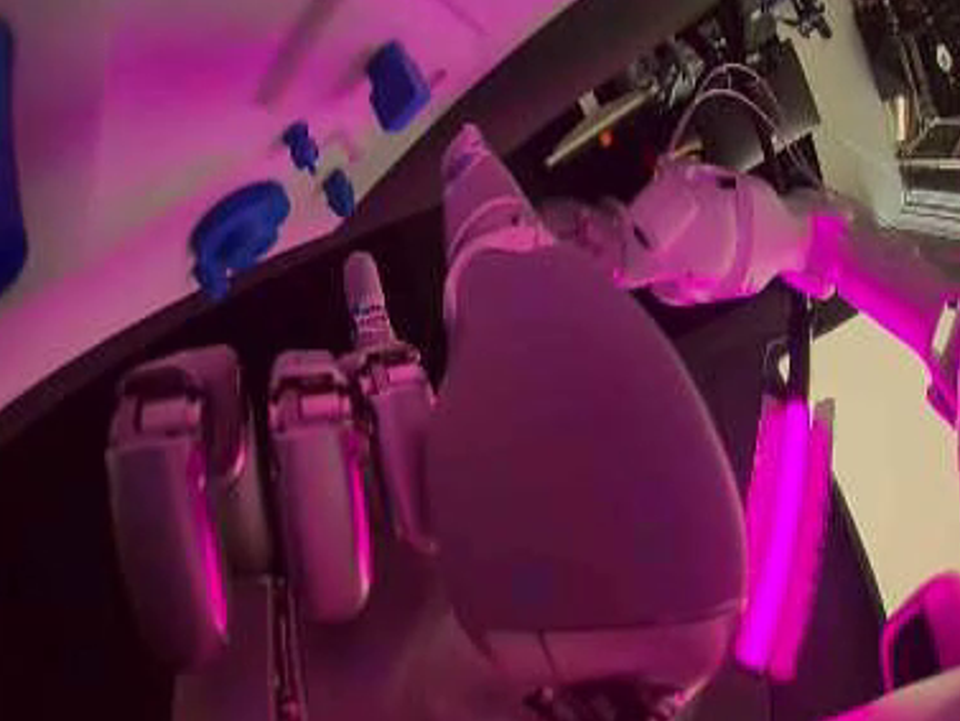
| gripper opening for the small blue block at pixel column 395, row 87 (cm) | 2 |
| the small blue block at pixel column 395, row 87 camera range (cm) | 13 |
